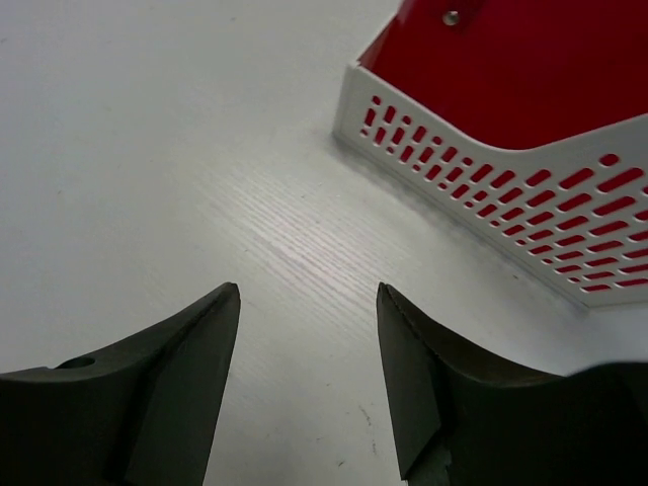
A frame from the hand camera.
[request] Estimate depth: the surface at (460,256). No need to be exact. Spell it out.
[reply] thirty-two centimetres
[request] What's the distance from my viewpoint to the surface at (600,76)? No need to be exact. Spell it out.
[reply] nineteen centimetres
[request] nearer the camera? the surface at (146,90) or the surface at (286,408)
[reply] the surface at (286,408)
